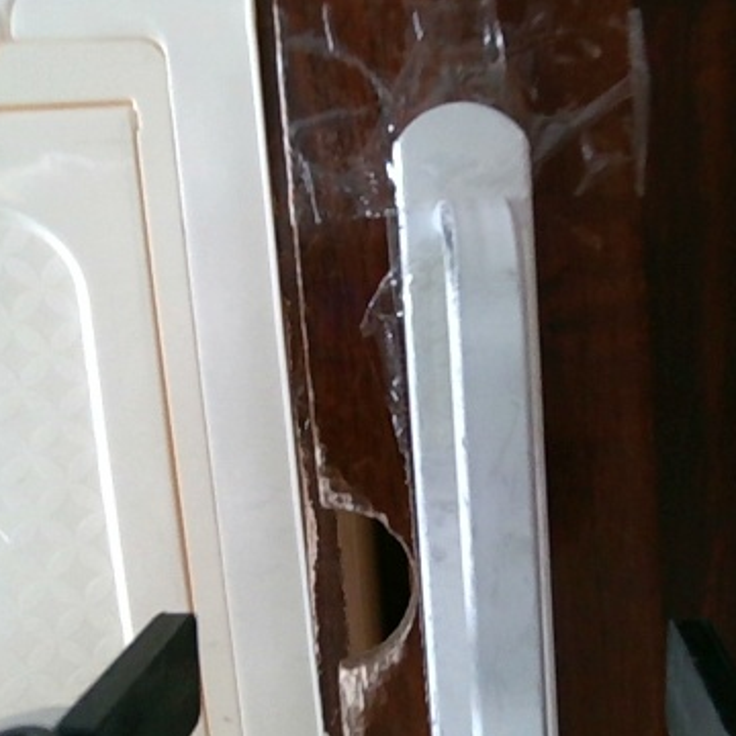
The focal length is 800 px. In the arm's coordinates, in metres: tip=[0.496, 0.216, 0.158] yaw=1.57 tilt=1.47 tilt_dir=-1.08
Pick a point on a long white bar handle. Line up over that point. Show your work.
Long white bar handle: pixel (479, 485)
Going straight down, the gripper lands at: (425, 588)
Gap right in the image ≈ 0.001 m
Gap up in the image ≈ 0.031 m
Image right, in the arm's axes = (cos(yaw), sin(yaw)) = (cos(1.57), sin(1.57)) = (0.001, 1.000)
Image up, in the arm's axes = (-sin(yaw), cos(yaw)) = (-1.000, 0.001)
Move = gap right * image right + gap up * image up = 0.001 * (0.001, 1.000) + 0.031 * (-1.000, 0.001) = (-0.031, 0.001) m
Goal = tip + move = (0.496, 0.216) + (-0.031, 0.001) = (0.465, 0.217) m
Length of the move = sqrt((-0.031)^2 + 0.001^2) = 0.031 m
Lined up before moving (within 0.02 m)? 0.031 >= 0.02, so no
